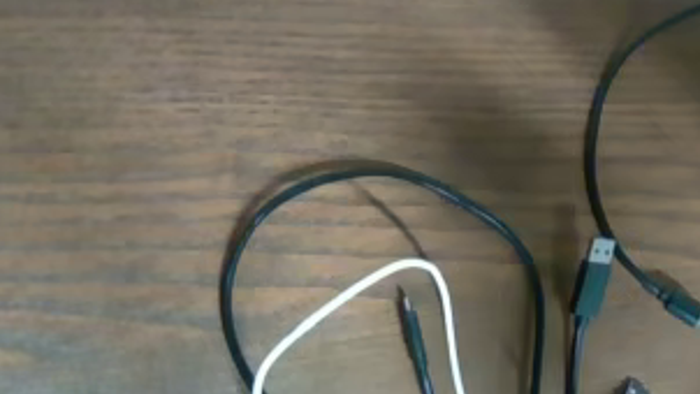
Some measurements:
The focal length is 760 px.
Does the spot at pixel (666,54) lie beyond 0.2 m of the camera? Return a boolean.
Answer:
True
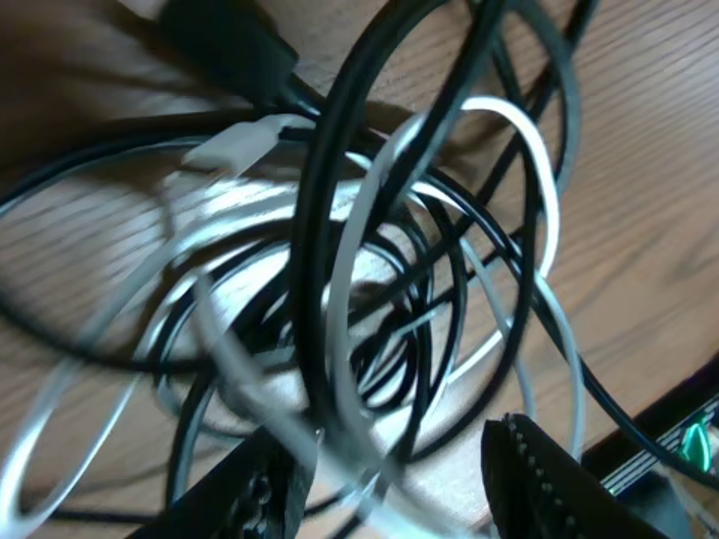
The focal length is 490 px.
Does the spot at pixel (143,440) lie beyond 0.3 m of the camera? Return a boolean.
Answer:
False
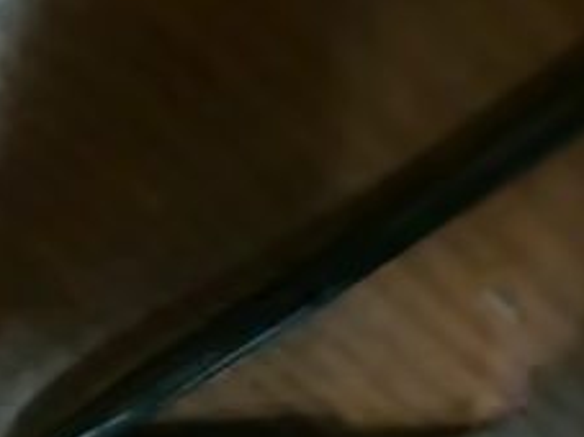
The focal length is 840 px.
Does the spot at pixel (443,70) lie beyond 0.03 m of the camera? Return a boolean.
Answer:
True
